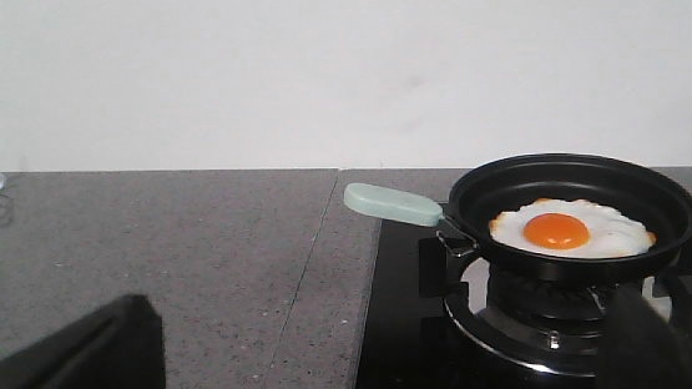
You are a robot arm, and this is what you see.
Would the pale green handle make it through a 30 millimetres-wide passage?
Yes.
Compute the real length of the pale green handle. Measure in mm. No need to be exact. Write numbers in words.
Sixty-four millimetres.
